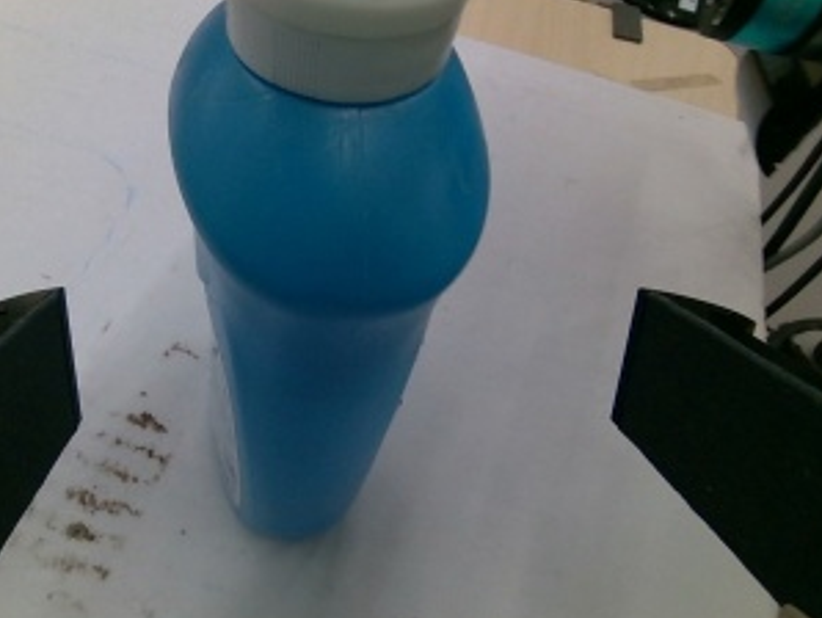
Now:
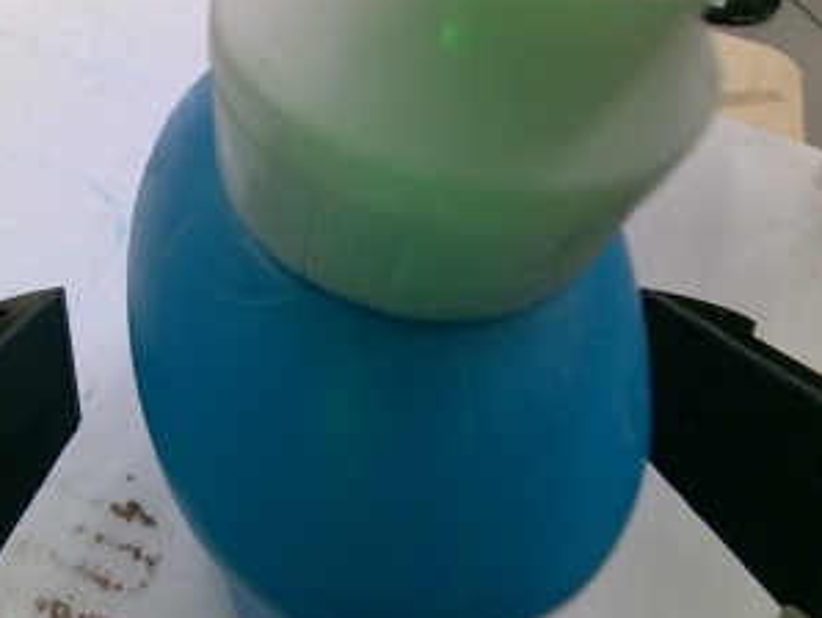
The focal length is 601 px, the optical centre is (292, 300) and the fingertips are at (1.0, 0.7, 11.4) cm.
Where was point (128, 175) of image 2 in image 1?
[134, 148]
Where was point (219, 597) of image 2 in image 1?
[221, 486]
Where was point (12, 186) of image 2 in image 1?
[32, 157]
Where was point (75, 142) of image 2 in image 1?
[87, 120]
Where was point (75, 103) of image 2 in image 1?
[86, 87]
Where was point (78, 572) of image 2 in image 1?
[101, 468]
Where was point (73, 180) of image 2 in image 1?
[86, 153]
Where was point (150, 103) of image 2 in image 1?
[152, 85]
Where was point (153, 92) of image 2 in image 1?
[153, 77]
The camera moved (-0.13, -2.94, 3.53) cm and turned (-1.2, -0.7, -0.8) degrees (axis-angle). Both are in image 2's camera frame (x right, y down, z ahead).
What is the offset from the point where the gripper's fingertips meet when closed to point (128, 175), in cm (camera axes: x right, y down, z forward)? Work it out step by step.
Same point in image 1: (134, 148)
Lens distortion: small
Without the rotation = (134, 148) rotated by (1.2, 0.7, 0.8) degrees = (143, 133)
Shift in y = 133 - 175 = -42 px
Pixels from centre = 133 - 300 = -167 px
Depth = (focal length * move down - pixels from centre * move ahead) / shift = (601 * (-2.94) - (-167) * 3.53) / (-42) = (-1766.94 - (-589.51)) / (-42) = -1177.43 / (-42) = 28.0 cm
Right of the camera = (x - centre x) * depth / focal length = (128 - 292) * 28.0 / 601 = -7.6 cm
Down from the camera = (y - centre y) * depth / focal length = (175 - 300) * 28.0 / 601 = -5.8 cm
From the fingertips = (right, down, depth) - fingertips = (-7.6, -5.8, 28.0) - (1.0, 0.7, 11.4) = (-8.6, -6.5, 16.6) cm
Would closing now pinch that exact spot? no
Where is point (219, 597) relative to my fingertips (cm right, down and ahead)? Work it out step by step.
Same point in image 1: (221, 486)
Lens distortion: small
Without the rotation = (221, 486) rotated by (1.2, 0.7, 0.8) degrees = (226, 471)
Shift in y = 471 - 597 = -126 px
Pixels from centre = 471 - 300 = 171 px
Depth = (focal length * move down - pixels from centre * move ahead) / shift = (601 * (-2.94) - 171 * 3.53) / (-126) = (-1766.94 - 603.63) / (-126) = -2370.57 / (-126) = 18.8 cm
Right of the camera = (x - centre x) * depth / focal length = (219 - 292) * 18.8 / 601 = -2.3 cm
Down from the camera = (y - centre y) * depth / focal length = (597 - 300) * 18.8 / 601 = 9.3 cm
From the fingertips = (right, down, depth) - fingertips = (-2.3, 9.3, 18.8) - (1.0, 0.7, 11.4) = (-3.3, 8.6, 7.4) cm
Would closing now pinch that exact spot? no
